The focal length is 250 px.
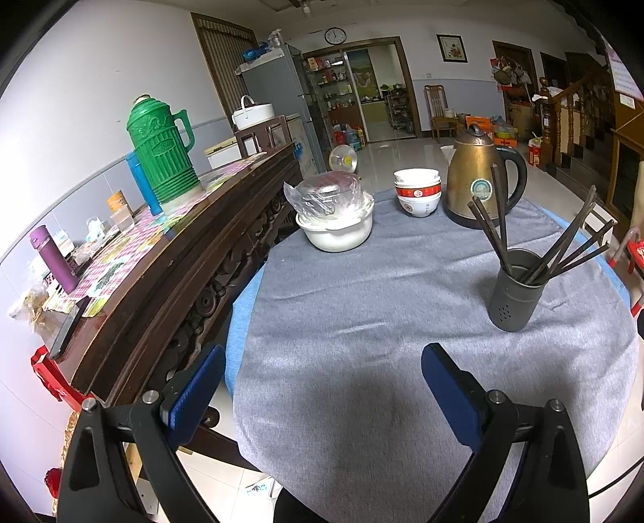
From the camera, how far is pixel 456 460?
194 millimetres

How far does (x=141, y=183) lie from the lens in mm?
547

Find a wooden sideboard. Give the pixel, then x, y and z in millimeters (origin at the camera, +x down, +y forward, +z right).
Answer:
[168, 257], at (-32, 356, -255)

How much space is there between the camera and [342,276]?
49.4 cm

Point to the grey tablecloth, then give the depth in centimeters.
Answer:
(362, 305), 42.1 centimeters

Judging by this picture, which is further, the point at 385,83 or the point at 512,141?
the point at 385,83

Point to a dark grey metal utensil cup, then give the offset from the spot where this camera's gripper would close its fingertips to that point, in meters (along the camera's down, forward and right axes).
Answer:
(516, 291), offset (-0.016, 0.117, 0.252)

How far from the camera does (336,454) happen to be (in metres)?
0.245

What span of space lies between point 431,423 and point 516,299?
0.639 ft

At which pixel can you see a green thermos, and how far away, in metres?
[163, 155], 0.452 metres

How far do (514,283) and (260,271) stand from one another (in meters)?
0.532

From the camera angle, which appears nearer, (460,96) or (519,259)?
(519,259)

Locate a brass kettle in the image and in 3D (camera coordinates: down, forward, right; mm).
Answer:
(479, 181), at (-203, 424, 338)

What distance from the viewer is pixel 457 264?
427 millimetres

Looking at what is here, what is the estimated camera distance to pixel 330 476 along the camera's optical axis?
0.732ft

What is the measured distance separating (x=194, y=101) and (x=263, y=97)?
105.2cm

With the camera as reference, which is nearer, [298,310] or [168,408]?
[168,408]

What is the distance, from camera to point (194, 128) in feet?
5.190

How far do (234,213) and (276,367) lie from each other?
1.215 feet

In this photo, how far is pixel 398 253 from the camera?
500 millimetres

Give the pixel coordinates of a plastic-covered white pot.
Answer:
[334, 217]

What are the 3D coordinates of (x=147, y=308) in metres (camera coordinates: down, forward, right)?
(0.050, 0.314, -0.272)

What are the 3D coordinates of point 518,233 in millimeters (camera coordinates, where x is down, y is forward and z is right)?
(-100, 437, 461)
